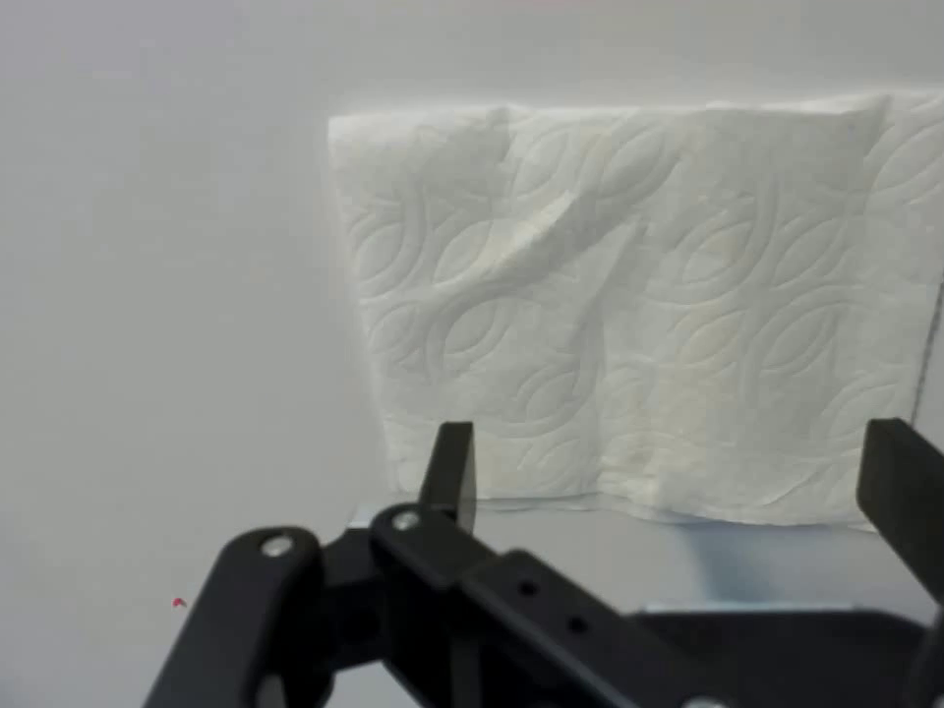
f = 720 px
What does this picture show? A black robotic gripper is over a white embossed paper towel lying on a pale surface, with a tiny red mark off to the left.
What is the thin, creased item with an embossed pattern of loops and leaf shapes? A paper towel or napkin
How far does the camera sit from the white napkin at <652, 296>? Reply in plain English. From the look of it, the white napkin at <652, 296> is 0.225 metres from the camera.
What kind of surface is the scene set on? It is a plain, smooth, light grey or white surface.
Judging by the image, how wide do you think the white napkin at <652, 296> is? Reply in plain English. Side to side, the width of the white napkin at <652, 296> is about 0.182 metres.
